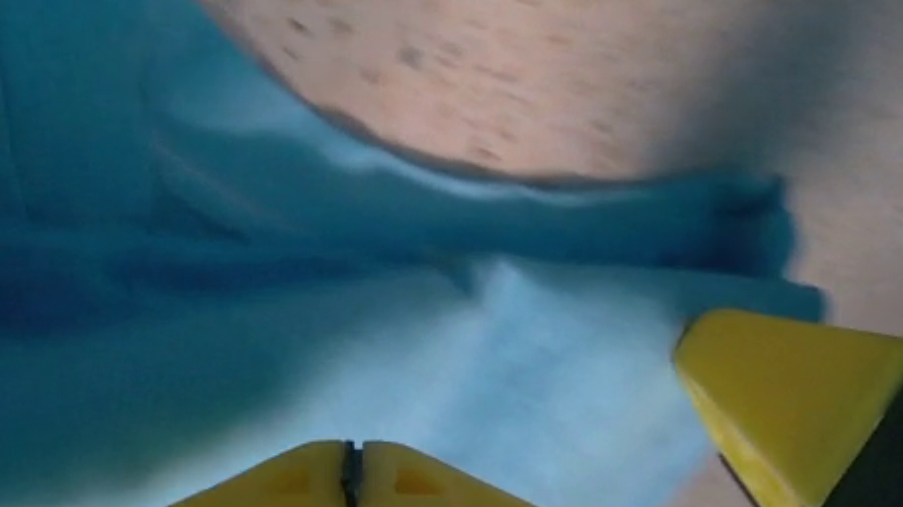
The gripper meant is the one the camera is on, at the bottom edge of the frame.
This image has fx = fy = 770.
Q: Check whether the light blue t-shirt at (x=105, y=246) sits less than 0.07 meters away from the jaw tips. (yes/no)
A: Yes.
